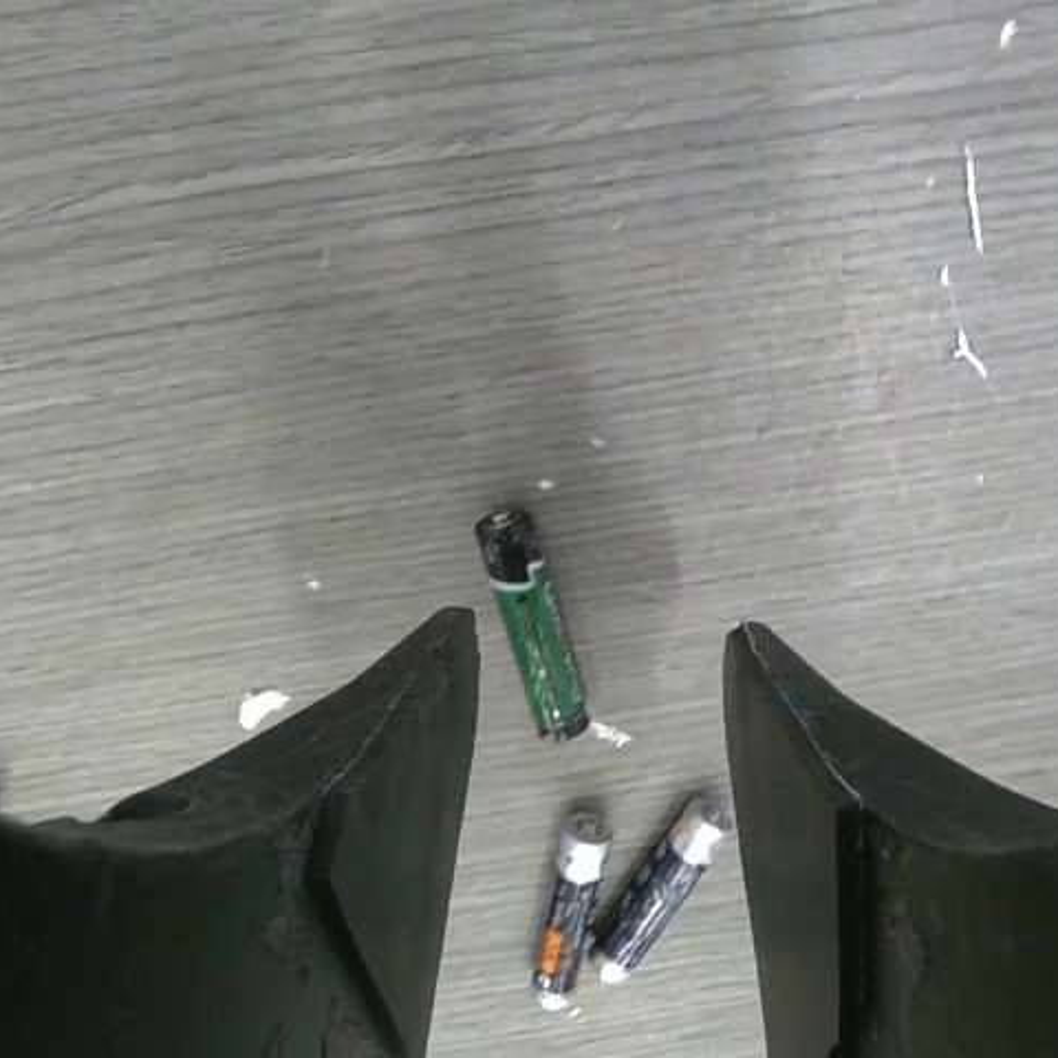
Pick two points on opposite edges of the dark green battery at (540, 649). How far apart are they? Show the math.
Physical size ≈ 4.4 cm
Opposite edges: (499, 510), (568, 740)
Size in pixels = √((568 − 499)² + (740 − 510)²) = 240 px
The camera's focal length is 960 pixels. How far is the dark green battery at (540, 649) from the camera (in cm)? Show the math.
Depth = focal length × physical size / size in pixels = 960 × 4.4 / 240 = 17.6 cm
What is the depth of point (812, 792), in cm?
8.1
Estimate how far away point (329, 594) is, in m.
0.170
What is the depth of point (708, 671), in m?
0.182
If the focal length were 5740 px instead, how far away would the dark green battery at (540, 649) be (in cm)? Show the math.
Depth = focal length × physical size / size in pixels = 5740 × 4.4 / 240 = 105.2 cm
